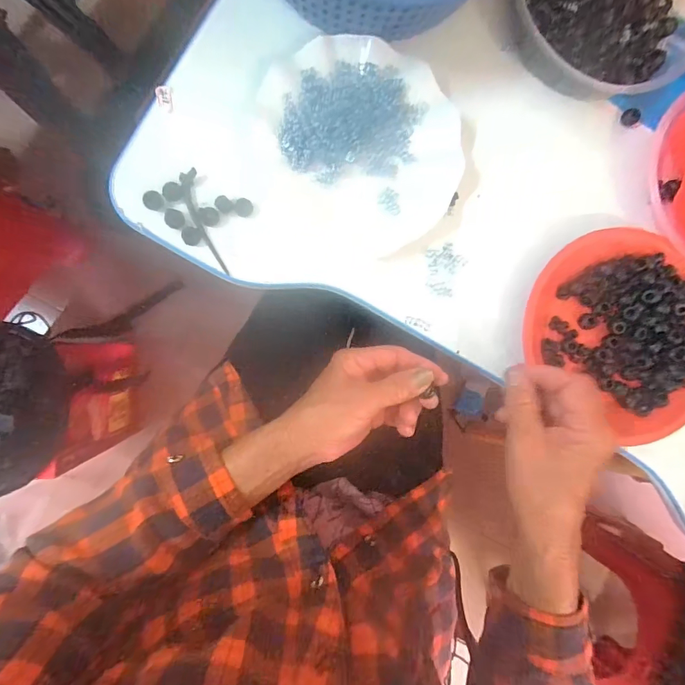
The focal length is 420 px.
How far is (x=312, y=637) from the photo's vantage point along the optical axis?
10.16 inches

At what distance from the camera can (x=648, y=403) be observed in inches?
15.74

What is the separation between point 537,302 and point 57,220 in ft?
3.097

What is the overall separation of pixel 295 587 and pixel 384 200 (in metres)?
0.325

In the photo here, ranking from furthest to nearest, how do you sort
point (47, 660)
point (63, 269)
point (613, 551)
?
1. point (63, 269)
2. point (613, 551)
3. point (47, 660)

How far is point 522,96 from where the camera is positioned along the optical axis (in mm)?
430

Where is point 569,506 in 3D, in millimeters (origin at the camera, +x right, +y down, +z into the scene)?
(157, 114, 293)

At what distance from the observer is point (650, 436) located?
40.0 cm

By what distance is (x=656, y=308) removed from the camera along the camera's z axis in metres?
0.389

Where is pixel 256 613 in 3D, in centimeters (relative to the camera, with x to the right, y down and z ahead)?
(-5.5, 17.2, 26.9)

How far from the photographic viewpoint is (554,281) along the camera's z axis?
0.395 m

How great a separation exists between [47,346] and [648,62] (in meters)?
0.799

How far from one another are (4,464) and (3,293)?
410mm

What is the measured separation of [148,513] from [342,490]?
0.611 ft

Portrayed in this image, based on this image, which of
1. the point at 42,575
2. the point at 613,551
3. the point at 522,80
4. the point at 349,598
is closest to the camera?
the point at 42,575

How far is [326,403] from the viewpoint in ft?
1.053

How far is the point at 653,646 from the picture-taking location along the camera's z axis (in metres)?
0.705

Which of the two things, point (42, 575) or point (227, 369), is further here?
point (227, 369)

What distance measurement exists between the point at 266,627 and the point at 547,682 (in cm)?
21.0

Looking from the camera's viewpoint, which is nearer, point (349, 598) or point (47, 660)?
point (47, 660)

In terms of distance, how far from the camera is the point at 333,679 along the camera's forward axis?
23.2 centimetres

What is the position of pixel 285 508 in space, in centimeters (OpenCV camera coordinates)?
(-5.0, 14.6, 37.1)

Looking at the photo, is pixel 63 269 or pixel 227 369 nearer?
pixel 227 369
